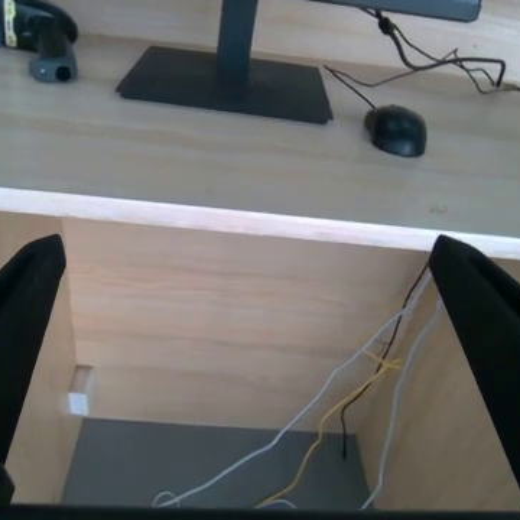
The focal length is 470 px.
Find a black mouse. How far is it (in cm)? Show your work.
Position in the image: (396, 130)
Opposite edges: (367, 130), (425, 130)
Size in pixels = 425 − 367 = 58 px
Real size ≈ 5.1 cm
Distance = focal length × real size / size in pixels = 470 × 5.1 / 58 = 41.3 cm
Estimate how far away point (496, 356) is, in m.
0.099
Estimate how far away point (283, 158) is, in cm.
38.0
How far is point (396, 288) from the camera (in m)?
0.906
